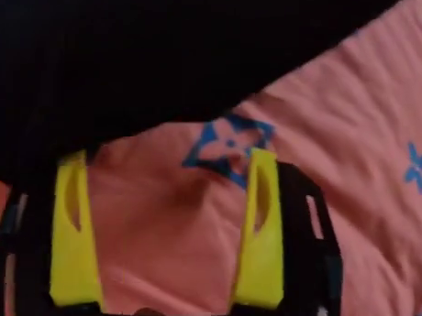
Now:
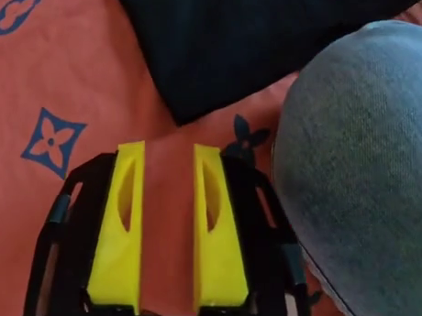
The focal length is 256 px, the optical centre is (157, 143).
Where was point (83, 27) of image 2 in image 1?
out of view
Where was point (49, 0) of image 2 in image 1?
out of view
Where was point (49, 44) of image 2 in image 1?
out of view
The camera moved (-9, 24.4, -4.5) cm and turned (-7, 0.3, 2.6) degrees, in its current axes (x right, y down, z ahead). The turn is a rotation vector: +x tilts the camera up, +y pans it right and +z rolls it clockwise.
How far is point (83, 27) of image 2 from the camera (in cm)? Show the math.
Match in image 1: out of view, so can't triangulate
Depth by eye ≈ 24.0 cm
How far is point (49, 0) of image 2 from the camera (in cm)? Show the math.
Match in image 1: out of view, so can't triangulate
Depth by eye ≈ 25.2 cm
